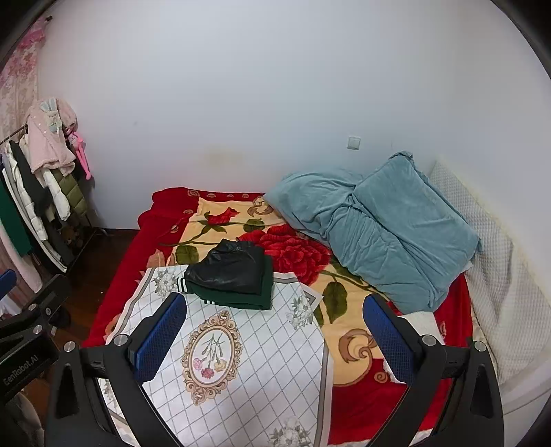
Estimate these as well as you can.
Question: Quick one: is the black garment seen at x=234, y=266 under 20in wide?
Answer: yes

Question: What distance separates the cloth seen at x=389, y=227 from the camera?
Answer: Its depth is about 84.9cm.

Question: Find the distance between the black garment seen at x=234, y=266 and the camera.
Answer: 80.6cm.

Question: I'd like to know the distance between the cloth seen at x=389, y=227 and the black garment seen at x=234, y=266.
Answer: approx 68.1cm

